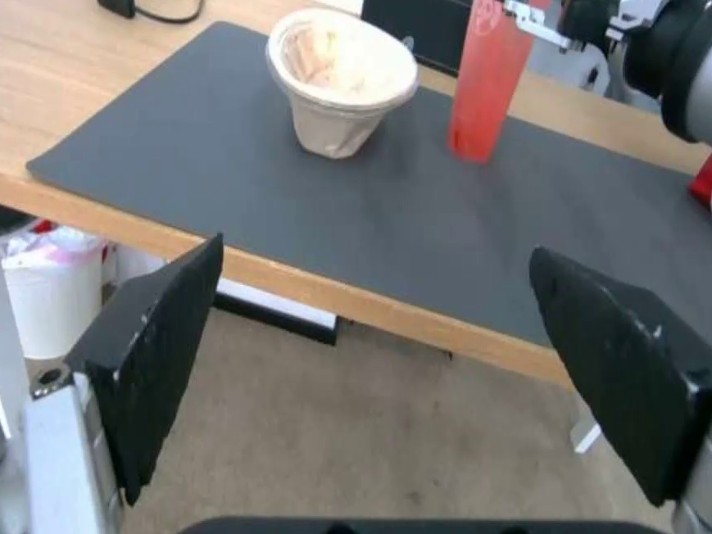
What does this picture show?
A wrist or gripper camera view, with black gripper fingers at the sides, looks over a wooden table with a dark mat, a pale cup-shaped container and a translucent red object held at the far side.

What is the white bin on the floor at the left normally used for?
Holding trash

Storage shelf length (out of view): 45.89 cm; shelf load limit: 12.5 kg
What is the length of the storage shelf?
45.89 cm

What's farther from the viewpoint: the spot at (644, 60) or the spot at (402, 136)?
The spot at (402, 136).

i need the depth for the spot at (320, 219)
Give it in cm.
34.1 cm.

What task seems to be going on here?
Robotic grippers appear to be handling objects on a table.

